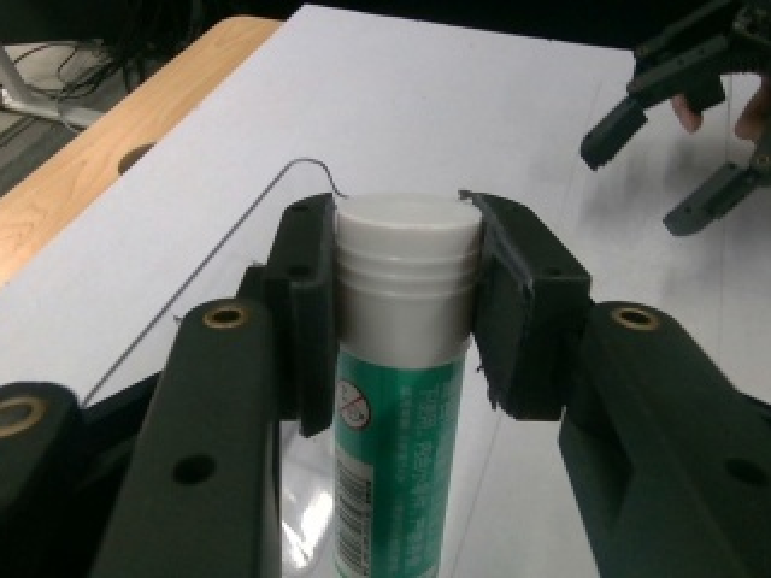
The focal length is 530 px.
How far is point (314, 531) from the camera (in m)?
0.220
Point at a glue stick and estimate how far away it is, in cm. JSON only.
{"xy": [405, 234], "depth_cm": 8.5}
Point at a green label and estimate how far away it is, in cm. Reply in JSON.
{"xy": [396, 403], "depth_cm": 9.3}
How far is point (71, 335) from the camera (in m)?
0.295
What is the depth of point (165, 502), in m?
0.046
